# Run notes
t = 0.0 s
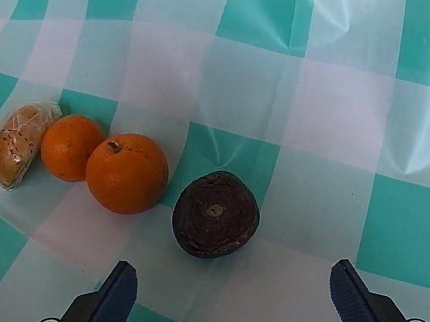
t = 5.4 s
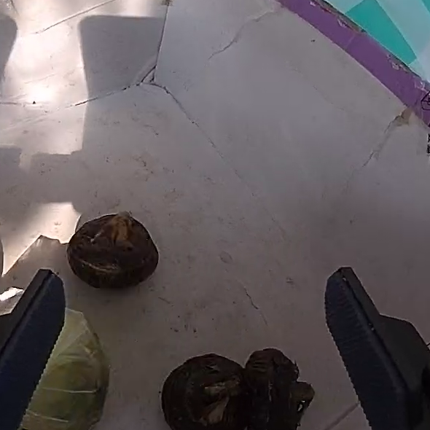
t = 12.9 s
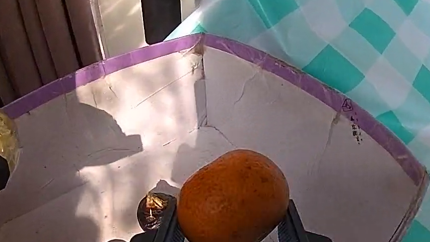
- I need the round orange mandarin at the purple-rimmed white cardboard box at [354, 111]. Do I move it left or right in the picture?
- Right
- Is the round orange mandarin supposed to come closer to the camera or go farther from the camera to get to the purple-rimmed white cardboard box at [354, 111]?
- Farther
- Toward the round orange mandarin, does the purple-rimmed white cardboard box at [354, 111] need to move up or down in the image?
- Down
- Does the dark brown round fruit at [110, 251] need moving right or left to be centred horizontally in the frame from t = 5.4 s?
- Right
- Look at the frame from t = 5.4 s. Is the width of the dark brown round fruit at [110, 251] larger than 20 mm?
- Yes
